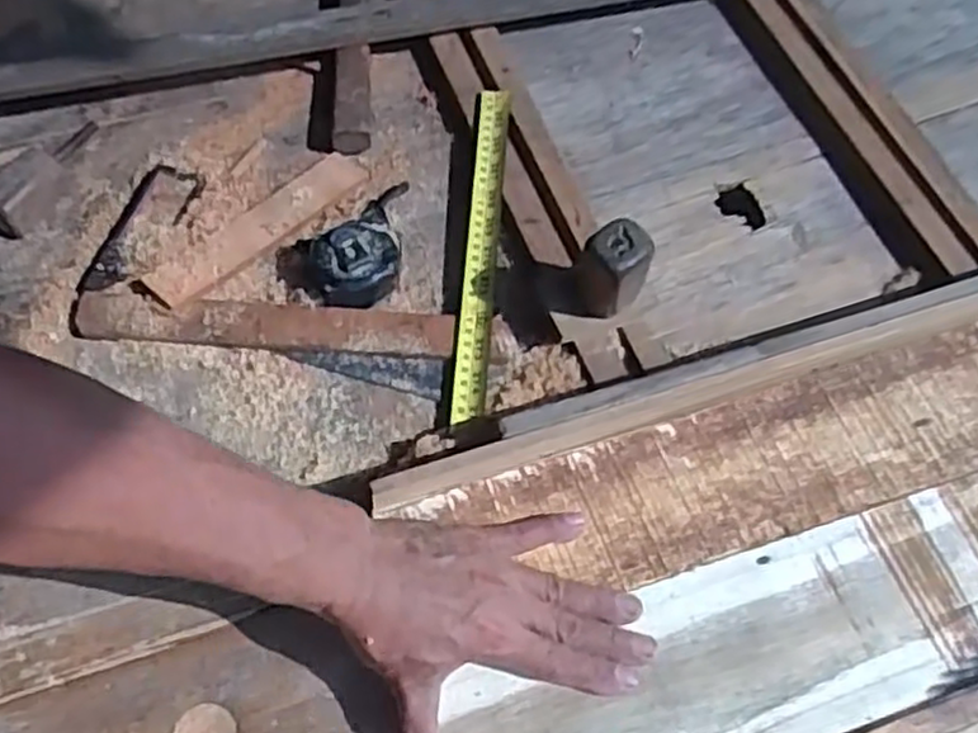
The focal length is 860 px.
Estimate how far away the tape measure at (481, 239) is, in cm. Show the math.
Endpoints: (496, 90), (465, 426)
Physical span ≈ 24.6 cm
Apparent span = √((496 - 465)² + (426 - 90)²) = 337 px
Distance from the camera = focal length × physical span / apparent span = 860 × 24.6 / 337 = 62.8 cm
